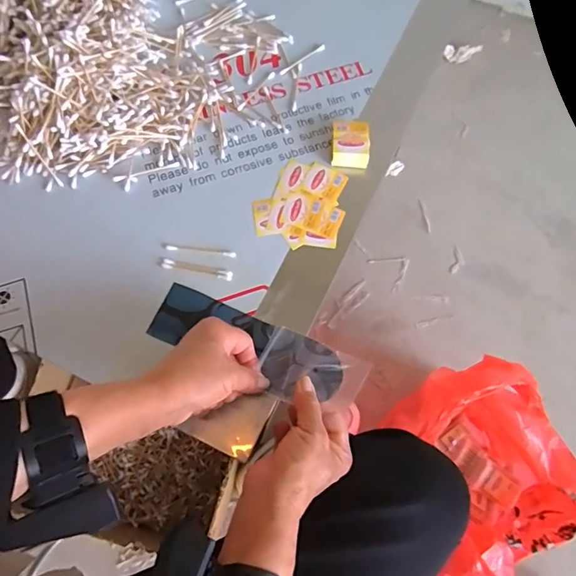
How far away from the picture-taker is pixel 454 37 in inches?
44.90

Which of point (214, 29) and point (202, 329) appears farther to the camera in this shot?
point (214, 29)

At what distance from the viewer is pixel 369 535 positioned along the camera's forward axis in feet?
1.176

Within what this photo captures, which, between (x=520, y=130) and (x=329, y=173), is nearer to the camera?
(x=329, y=173)

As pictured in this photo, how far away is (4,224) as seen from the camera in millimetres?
486

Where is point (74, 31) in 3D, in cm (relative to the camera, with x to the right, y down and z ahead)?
(-22.4, -26.8, 46.3)

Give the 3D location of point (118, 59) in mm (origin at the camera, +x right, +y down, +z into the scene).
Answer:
(-185, -249, 483)

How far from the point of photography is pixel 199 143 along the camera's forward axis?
0.516 m

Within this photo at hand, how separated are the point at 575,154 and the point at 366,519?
1.054 m

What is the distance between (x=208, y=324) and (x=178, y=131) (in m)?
0.252

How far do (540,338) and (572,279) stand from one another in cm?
17.4

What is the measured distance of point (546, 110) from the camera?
1.105 metres

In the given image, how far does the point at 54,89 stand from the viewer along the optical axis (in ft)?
1.515

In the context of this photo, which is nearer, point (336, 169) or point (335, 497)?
point (335, 497)

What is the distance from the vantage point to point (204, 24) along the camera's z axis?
0.572 metres

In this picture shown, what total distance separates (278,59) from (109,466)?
0.691m

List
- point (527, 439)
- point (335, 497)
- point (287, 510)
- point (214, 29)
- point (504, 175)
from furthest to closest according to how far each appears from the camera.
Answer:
point (504, 175)
point (527, 439)
point (214, 29)
point (335, 497)
point (287, 510)

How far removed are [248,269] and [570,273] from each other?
33.02 inches

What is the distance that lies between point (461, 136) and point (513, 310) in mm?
436

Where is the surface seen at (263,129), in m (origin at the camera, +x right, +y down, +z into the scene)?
(-0.029, -0.188, 0.523)

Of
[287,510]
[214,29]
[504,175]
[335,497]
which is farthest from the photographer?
[504,175]

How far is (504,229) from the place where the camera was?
3.353 feet

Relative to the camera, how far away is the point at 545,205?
1019mm
